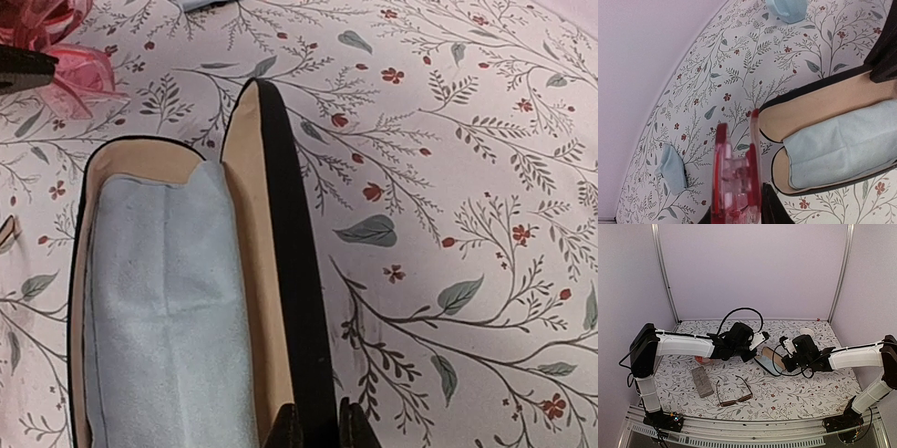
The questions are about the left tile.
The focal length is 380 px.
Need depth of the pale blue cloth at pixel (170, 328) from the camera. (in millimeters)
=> Its depth is about 142 millimeters.
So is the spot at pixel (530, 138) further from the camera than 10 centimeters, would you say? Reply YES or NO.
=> YES
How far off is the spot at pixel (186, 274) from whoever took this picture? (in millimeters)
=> Close to 150 millimeters.
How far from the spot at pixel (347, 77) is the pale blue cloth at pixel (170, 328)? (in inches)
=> Around 7.9 inches, point to point.
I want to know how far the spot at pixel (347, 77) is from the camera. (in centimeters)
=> That's 25.2 centimeters.
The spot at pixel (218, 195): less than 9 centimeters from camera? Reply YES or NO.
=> NO
